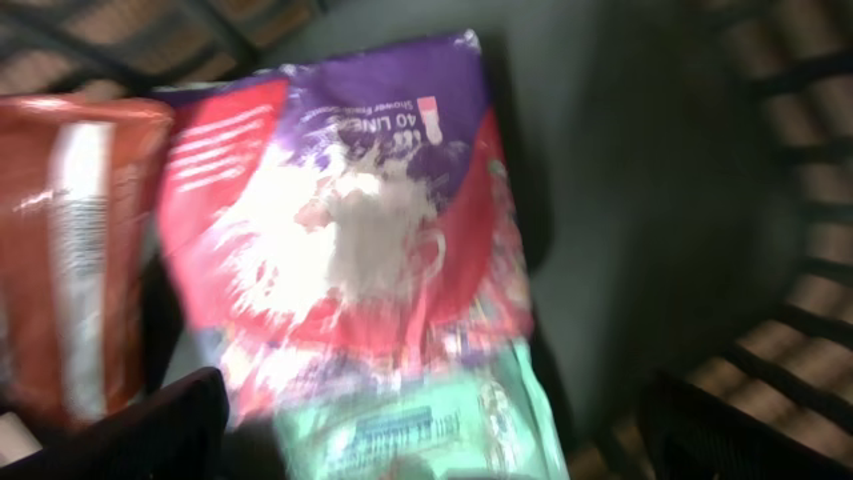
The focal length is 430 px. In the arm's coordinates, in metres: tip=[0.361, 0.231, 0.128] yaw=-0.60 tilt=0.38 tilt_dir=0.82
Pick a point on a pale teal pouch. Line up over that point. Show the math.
Pale teal pouch: at (463, 427)
Going straight down, the gripper lands at: (416, 325)
Error right in the image ≈ 0.020 m
Error up in the image ≈ -0.049 m
Image right, in the arm's axes = (cos(yaw), sin(yaw)) = (cos(-0.60), sin(-0.60)) = (0.825, -0.565)
Image up, in the arm's axes = (-sin(yaw), cos(yaw)) = (0.565, 0.825)
Move = error right × image right + error up × image up = 0.020 × (0.825, -0.565) + (-0.049) × (0.565, 0.825) = (-0.011, -0.052) m
New position = tip + move = (0.361, 0.231) + (-0.011, -0.052) = (0.350, 0.179) m
Distance to move = √((-0.011)² + (-0.052)²) = 0.053 m
Lined up before the move (within 0.02 m)? 0.053 ≥ 0.02, so no
